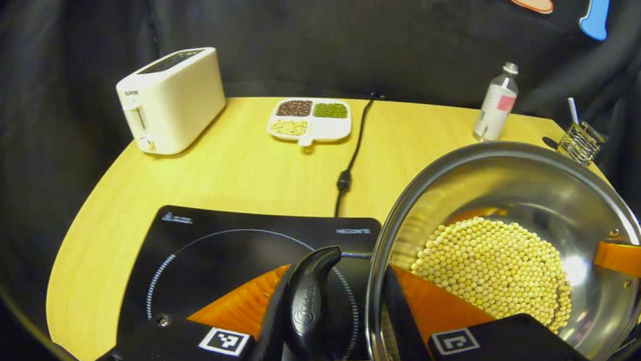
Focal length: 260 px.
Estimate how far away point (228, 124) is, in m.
0.487
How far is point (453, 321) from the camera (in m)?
0.073
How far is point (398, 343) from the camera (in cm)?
7.1
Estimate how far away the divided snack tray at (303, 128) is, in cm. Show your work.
True size ~ 15.7 cm
Edge pixels: (268, 121), (350, 121)
Apparent size = 350 - 268 = 82 px
Distance = focal length * true size / apparent size = 260 * 15.7 / 82 = 49.8 cm
